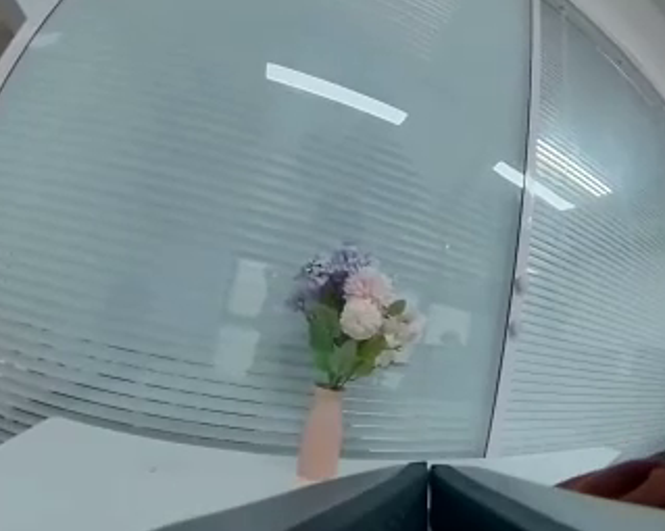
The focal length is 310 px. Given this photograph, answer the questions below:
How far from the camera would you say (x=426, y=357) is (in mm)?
541

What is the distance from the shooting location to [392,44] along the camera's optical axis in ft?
2.04

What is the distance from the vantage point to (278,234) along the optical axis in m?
0.53

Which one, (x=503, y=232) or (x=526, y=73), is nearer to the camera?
(x=503, y=232)

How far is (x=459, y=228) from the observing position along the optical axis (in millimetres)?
588

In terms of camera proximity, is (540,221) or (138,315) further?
(540,221)

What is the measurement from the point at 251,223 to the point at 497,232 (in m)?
0.48

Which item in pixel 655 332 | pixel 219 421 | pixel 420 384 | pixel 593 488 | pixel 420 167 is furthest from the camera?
pixel 655 332

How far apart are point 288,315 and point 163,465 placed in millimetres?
281

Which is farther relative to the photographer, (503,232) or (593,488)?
(503,232)

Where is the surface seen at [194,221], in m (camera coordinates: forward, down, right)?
(0.512, -0.070, -0.218)

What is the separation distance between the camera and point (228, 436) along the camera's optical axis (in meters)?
0.47

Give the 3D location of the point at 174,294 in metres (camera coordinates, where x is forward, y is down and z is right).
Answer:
(0.493, 0.040, -0.246)

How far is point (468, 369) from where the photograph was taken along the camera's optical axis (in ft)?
1.80

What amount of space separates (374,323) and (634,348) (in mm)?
941

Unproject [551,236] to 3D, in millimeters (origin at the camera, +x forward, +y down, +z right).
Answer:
(626, -84, 507)

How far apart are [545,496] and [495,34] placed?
101.3cm

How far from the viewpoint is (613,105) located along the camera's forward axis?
791mm

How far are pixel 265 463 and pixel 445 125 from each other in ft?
2.30

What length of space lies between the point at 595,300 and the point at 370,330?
0.70 metres

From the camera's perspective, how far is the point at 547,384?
22.56 inches

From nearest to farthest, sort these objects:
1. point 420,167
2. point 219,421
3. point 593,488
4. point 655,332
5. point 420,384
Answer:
1. point 593,488
2. point 219,421
3. point 420,384
4. point 420,167
5. point 655,332

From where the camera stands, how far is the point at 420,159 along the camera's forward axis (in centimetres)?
59.2
